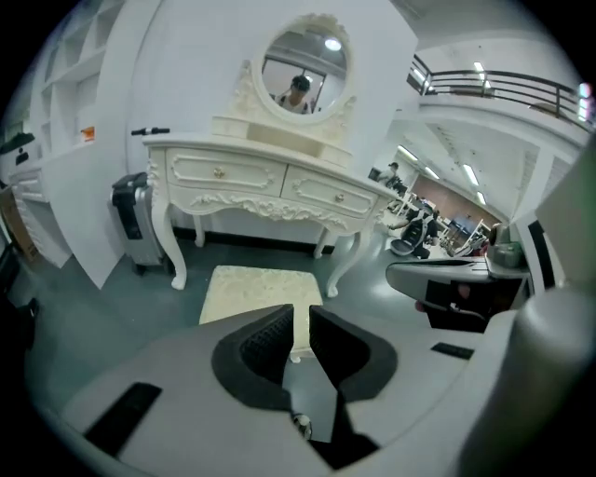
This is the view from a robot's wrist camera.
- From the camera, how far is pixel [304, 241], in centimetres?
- 118.2 centimetres
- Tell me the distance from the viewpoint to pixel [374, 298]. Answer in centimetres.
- 105.9 centimetres
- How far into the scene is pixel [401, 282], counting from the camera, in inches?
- 4.7 inches
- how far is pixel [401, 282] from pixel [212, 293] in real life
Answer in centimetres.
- 41.2 centimetres
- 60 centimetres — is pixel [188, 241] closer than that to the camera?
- no
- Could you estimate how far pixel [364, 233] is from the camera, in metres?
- 0.643 metres
